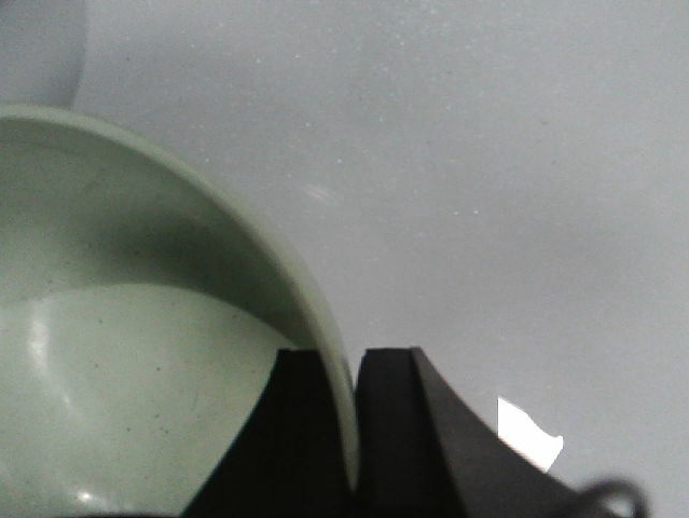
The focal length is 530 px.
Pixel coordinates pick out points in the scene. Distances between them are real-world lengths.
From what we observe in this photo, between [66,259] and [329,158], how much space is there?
0.078 metres

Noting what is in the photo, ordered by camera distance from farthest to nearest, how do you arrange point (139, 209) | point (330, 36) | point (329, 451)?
point (330, 36) → point (139, 209) → point (329, 451)

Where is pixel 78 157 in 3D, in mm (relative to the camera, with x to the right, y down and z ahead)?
(-63, -24, 125)

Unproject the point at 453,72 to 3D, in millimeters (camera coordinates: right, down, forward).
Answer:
(32, -54, 153)

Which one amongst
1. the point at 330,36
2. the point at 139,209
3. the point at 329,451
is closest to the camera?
the point at 329,451

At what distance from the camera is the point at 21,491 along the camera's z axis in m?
0.139

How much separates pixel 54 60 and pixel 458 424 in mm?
172

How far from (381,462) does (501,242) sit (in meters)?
0.090

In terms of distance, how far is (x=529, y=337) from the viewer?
0.153 m

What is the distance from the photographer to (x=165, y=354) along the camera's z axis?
0.144 meters

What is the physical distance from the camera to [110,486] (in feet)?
0.469

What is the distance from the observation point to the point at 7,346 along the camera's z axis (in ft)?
0.466

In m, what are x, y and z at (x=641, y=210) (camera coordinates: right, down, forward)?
(0.082, -0.013, 0.146)

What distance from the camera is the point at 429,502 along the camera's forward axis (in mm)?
74

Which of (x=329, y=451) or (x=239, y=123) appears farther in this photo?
(x=239, y=123)

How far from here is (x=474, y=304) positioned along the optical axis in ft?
0.509

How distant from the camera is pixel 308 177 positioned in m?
0.162

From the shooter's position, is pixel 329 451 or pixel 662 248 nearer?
pixel 329 451

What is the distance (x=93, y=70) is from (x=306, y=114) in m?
0.073

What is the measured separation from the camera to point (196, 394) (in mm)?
145

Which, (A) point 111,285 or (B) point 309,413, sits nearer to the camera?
(B) point 309,413

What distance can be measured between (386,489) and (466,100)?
114mm

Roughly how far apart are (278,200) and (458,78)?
0.065 m
